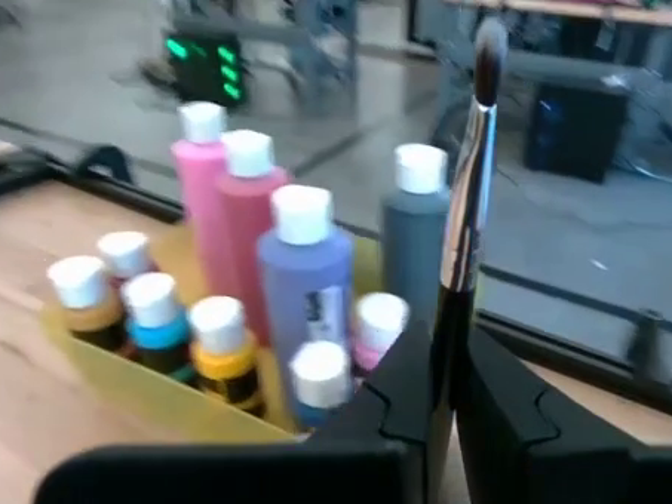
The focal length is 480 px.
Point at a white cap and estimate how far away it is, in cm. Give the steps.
Position in the image: (301, 202)
Edges: (301, 186), (301, 245)
Size in pixels = 245 − 186 = 59 px
Actual size ≈ 3.1 cm
Distance from the camera = focal length × actual size / size in pixels = 480 × 3.1 / 59 = 25.2 cm
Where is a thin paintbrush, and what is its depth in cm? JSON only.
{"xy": [476, 172], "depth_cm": 8.4}
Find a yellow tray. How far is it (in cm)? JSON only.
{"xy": [162, 400], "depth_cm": 28.7}
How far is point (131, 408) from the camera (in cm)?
32.0
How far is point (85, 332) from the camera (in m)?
0.300
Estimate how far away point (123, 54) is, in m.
4.392
